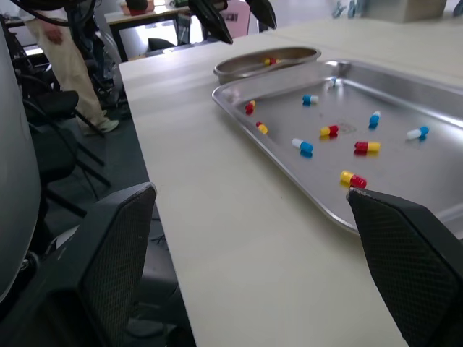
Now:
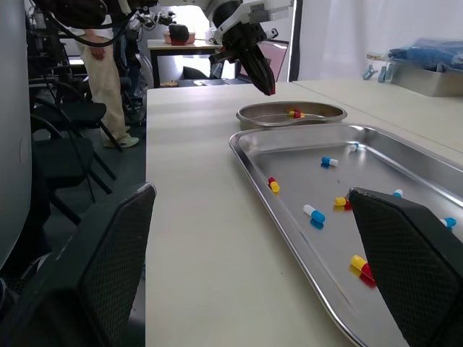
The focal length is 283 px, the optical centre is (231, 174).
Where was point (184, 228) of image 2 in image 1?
[187, 179]
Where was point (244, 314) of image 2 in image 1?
[256, 234]
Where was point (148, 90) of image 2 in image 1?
[120, 65]
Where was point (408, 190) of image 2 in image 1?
[385, 111]
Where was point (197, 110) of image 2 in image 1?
[173, 75]
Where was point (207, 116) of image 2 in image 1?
[185, 79]
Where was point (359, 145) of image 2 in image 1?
[336, 80]
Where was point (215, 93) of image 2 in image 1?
[187, 56]
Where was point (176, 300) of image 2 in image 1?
[195, 235]
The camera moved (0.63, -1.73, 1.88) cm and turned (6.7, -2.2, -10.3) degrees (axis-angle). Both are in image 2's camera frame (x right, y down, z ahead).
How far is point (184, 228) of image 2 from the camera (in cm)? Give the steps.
Same point in image 1: (187, 179)
Lens distortion: small
Corrected for the turn = (187, 179) rotated by (-6.7, 2.2, 10.3) degrees = (195, 205)
Disparity in y = 205 - 228 = -23 px
Pixels from centre = 205 - 174 = 31 px
Depth = (focal length * move down - pixels from centre * move ahead) / disparity = (283 * (-1.73) - 31 * 1.88) / (-23) = (-489.59 - 58.28) / (-23) = -547.87 / (-23) = 23.8 cm
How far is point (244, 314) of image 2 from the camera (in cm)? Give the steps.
Same point in image 1: (256, 234)
Lens distortion: small
Corrected for the turn = (256, 234) rotated by (-6.7, 2.2, 10.3) degrees = (253, 274)
Disparity in y = 274 - 314 = -40 px
Pixels from centre = 274 - 174 = 100 px
Depth = (focal length * move down - pixels from centre * move ahead) / disparity = (283 * (-1.73) - 100 * 1.88) / (-40) = (-489.59 - 188) / (-40) = -677.59 / (-40) = 16.9 cm
